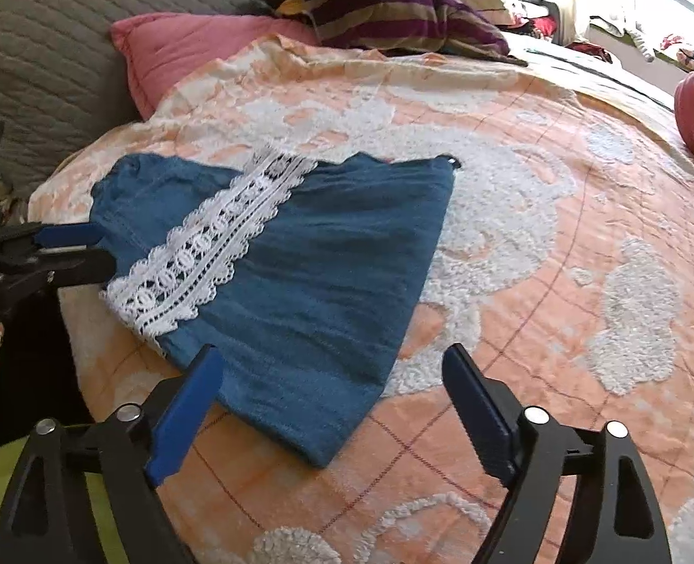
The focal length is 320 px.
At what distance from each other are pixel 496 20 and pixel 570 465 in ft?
6.489

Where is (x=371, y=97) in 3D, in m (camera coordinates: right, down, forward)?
(0.043, -0.299, 0.459)

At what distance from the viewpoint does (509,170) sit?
0.973 feet

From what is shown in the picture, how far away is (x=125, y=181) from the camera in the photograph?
0.253 metres

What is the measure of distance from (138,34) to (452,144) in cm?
73.5

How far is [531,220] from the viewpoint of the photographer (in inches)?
9.65

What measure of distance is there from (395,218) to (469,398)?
5.56 inches

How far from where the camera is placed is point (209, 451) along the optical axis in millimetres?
138

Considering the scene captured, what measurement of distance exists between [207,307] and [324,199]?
11.3cm

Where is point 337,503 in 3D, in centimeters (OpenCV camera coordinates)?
(-0.3, 10.0, 12.0)

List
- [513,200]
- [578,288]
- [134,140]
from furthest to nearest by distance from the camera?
[134,140] → [513,200] → [578,288]

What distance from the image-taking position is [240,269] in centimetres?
20.2

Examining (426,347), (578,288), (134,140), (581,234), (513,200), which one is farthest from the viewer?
(134,140)

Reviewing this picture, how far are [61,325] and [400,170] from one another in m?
0.352

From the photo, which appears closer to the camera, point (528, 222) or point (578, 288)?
point (578, 288)

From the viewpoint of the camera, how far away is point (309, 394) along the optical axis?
14.6 centimetres

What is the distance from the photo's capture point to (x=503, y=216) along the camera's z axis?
248 mm

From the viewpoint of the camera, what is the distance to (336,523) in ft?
0.372

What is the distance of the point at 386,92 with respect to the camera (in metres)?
0.467

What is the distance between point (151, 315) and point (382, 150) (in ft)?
0.938

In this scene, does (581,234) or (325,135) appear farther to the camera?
(325,135)

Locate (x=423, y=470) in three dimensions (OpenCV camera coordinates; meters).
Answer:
(0.036, 0.087, 0.127)

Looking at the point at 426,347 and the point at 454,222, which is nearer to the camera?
the point at 426,347
